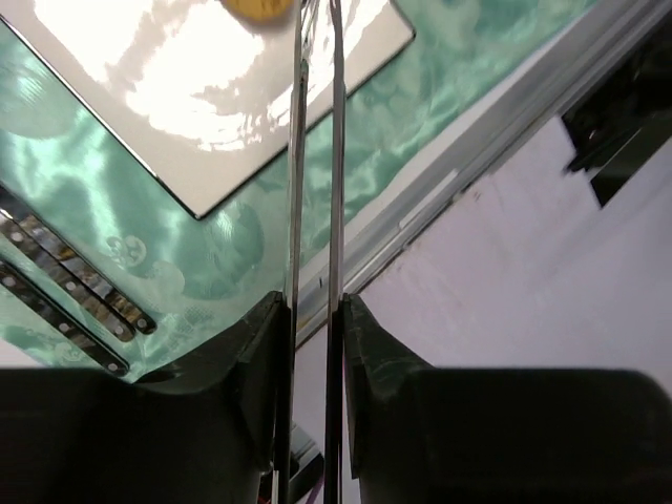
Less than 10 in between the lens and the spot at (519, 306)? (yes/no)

no

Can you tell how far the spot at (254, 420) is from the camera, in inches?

3.6 in

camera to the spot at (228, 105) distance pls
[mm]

286 mm

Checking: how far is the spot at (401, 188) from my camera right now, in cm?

35.7 cm

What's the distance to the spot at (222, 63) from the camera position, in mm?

279 mm

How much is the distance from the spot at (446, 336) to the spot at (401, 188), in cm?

15.6 cm

